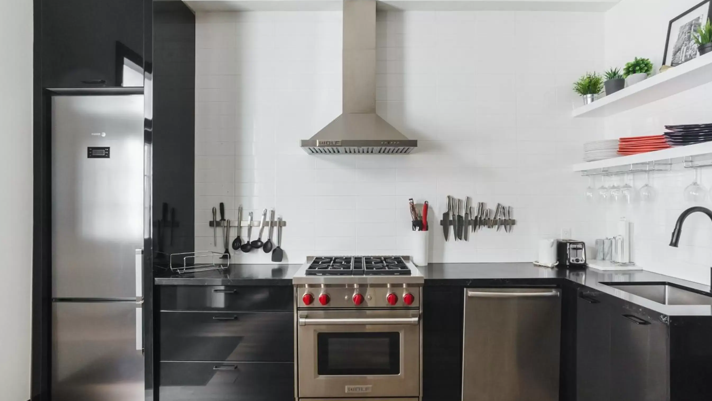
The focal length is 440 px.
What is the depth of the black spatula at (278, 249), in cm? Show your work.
Opposite edges: (280, 216), (276, 262)
True span across the line of sight ≈ 33.1 cm
Span in pixels = √((280 − 276)² + (262 − 216)²) = 46 px
Distance from the camera = focal length × true span / span in pixels = 440 × 33.1 / 46 = 316.6 cm
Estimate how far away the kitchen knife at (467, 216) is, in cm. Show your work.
Opposite edges: (468, 196), (466, 241)
True span across the line of sight ≈ 32.1 cm
Span in pixels = √((468 − 466)² + (241 − 196)²) = 45 px
Distance from the camera = focal length × true span / span in pixels = 440 × 32.1 / 45 = 313.9 cm
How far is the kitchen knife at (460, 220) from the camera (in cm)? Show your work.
Opposite edges: (460, 199), (460, 240)
True span across the line of sight ≈ 29.7 cm
Span in pixels = 240 − 199 = 41 px
Distance from the camera = focal length × true span / span in pixels = 440 × 29.7 / 41 = 318.7 cm
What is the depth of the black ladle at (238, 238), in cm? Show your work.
Opposite edges: (242, 206), (234, 250)
True span across the line of sight ≈ 31.5 cm
Span in pixels = √((242 − 234)² + (250 − 206)²) = 45 px
Distance from the camera = focal length × true span / span in pixels = 440 × 31.5 / 45 = 308.0 cm
